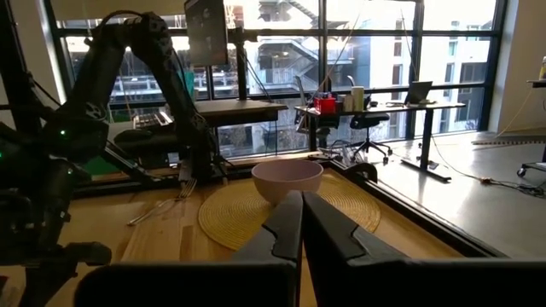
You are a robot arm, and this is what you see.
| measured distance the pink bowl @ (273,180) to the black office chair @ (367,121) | 2741 mm |
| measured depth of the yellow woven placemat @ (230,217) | 538 mm |
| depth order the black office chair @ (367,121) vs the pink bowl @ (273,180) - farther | The black office chair |
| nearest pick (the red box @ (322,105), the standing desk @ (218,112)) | The standing desk |
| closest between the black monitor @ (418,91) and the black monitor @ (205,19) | The black monitor @ (205,19) |
